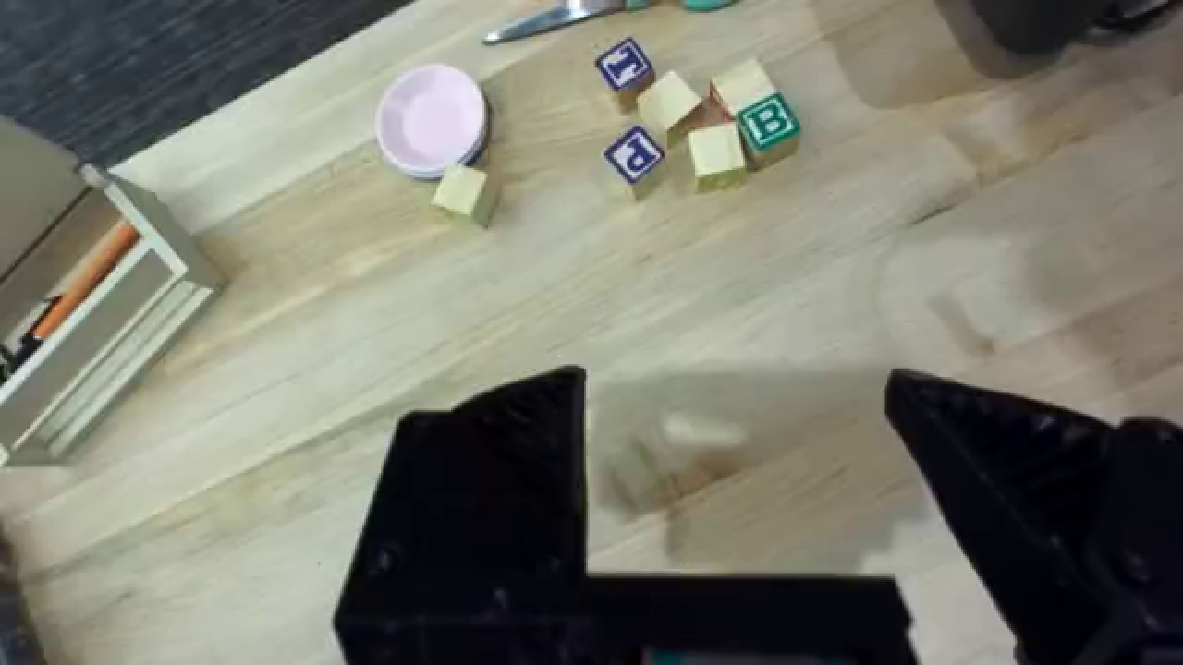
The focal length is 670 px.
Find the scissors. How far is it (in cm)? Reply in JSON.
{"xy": [527, 26], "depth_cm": 48.1}
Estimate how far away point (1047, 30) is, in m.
0.358
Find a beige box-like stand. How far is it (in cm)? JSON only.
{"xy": [150, 296], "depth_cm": 48.7}
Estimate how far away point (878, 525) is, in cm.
38.5
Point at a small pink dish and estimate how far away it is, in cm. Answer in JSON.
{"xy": [433, 117], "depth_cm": 47.9}
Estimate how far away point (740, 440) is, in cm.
40.8
